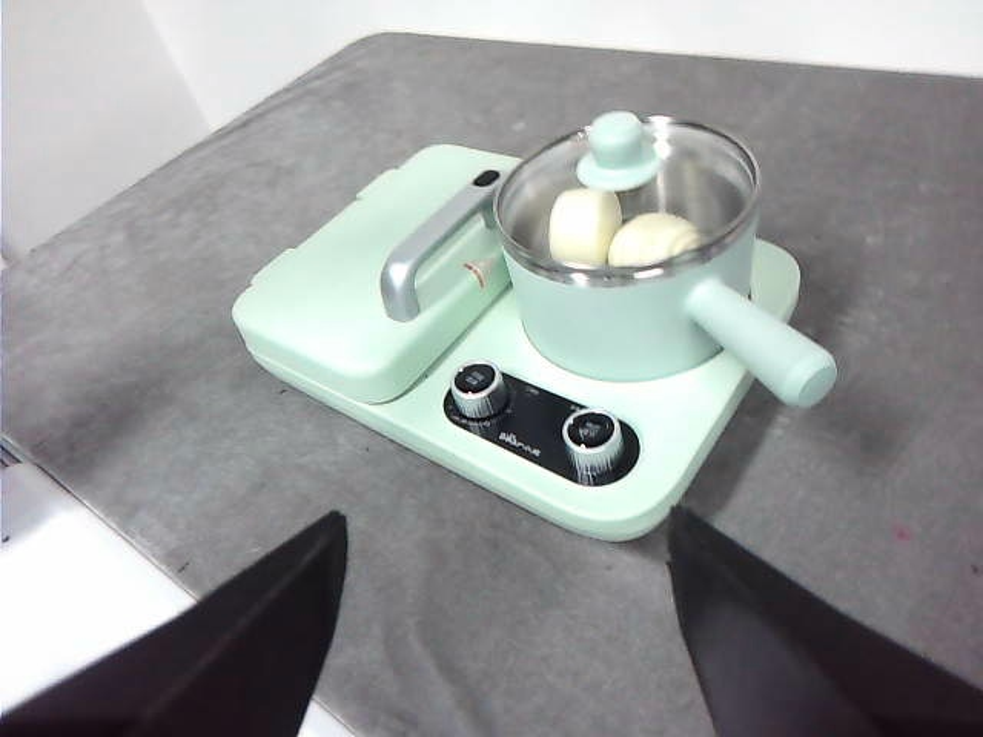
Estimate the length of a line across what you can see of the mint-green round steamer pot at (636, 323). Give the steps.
Physical size ≈ 14.9 cm
Opposite edges: (525, 331), (753, 242)
Size in the image = √((753 − 525)² + (331 − 242)²) = 245 px
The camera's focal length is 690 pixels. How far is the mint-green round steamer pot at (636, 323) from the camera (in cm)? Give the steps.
Depth = focal length × physical size / size in the image = 690 × 14.9 / 245 = 42.0 cm
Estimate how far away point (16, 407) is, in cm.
62.6
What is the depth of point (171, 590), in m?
0.460
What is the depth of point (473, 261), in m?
0.492
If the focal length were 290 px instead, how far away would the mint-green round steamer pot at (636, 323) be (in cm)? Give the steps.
Depth = focal length × physical size / size in the image = 290 × 14.9 / 245 = 17.6 cm
